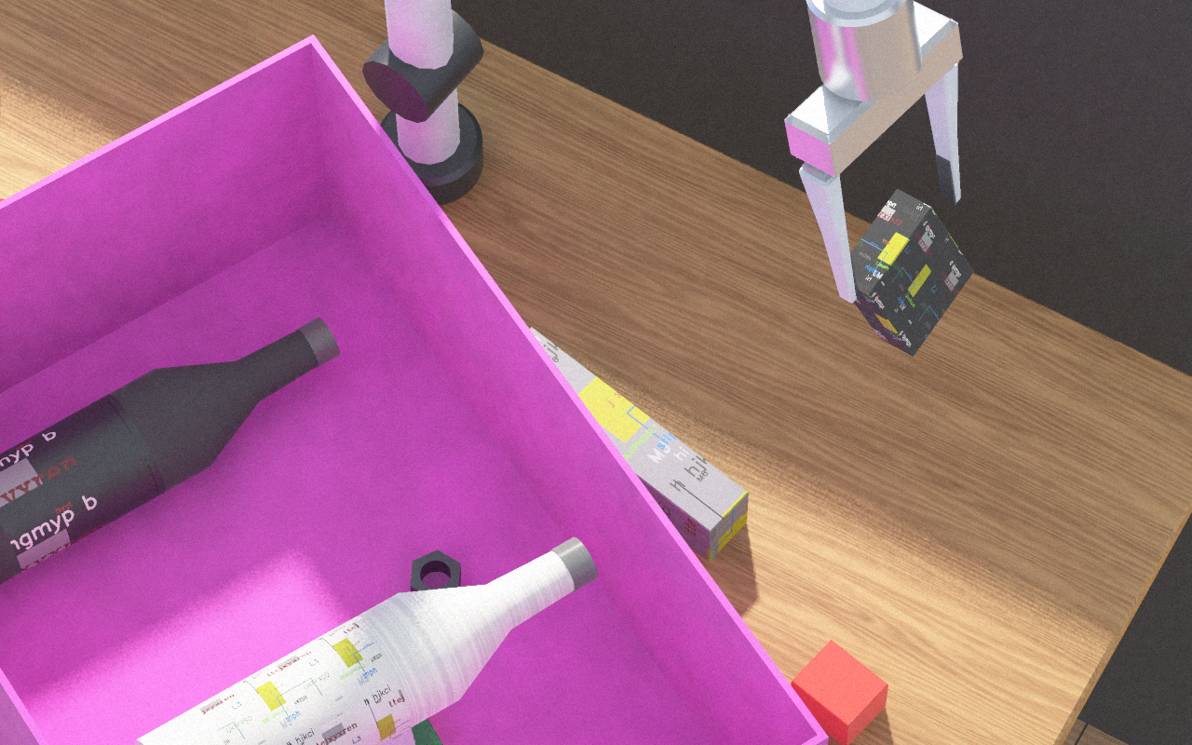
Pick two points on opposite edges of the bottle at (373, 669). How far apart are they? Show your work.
Real size ≈ 7.5 cm
Edges: (347, 622), (407, 729)
Apparent size = √((407 - 347)² + (729 - 622)²) = 123 px
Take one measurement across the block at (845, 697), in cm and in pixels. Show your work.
Real size ≈ 5.5 cm
Edges: (808, 663), (870, 721)
Apparent size = √((870 - 808)² + (721 - 663)²) = 85 px
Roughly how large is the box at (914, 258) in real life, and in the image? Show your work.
Real size ≈ 7.8 cm
Edges: (869, 322), (941, 221)
Apparent size = √((941 - 869)² + (322 - 221)²) = 124 px
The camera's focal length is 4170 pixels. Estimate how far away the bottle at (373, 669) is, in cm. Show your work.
Depth = focal length × real size / apparent size = 4170 × 7.5 / 123 = 254.3 cm
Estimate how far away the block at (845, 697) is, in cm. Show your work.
Depth = focal length × real size / apparent size = 4170 × 5.5 / 85 = 269.8 cm
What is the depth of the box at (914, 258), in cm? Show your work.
Depth = focal length × real size / apparent size = 4170 × 7.8 / 124 = 262.3 cm
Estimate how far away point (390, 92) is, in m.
2.83
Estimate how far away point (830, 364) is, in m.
2.88
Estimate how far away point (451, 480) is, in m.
2.83
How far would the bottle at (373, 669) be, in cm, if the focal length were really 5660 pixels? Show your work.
Depth = focal length × real size / apparent size = 5660 × 7.5 / 123 = 345.1 cm
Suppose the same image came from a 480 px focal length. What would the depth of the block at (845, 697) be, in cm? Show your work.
Depth = focal length × real size / apparent size = 480 × 5.5 / 85 = 31.1 cm
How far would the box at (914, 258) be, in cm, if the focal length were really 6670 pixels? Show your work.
Depth = focal length × real size / apparent size = 6670 × 7.8 / 124 = 419.6 cm
